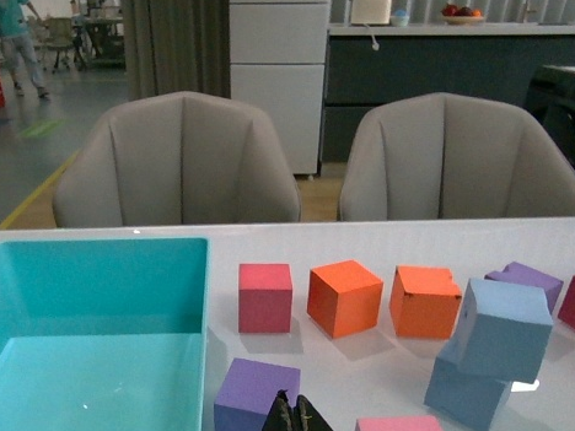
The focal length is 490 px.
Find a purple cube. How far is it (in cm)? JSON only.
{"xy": [253, 382], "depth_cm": 39.7}
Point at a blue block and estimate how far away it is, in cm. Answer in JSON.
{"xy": [505, 323], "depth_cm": 37.5}
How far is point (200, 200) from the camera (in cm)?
100.8
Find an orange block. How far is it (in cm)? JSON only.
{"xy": [425, 298], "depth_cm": 51.9}
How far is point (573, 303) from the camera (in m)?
0.56
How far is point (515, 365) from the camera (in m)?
0.39
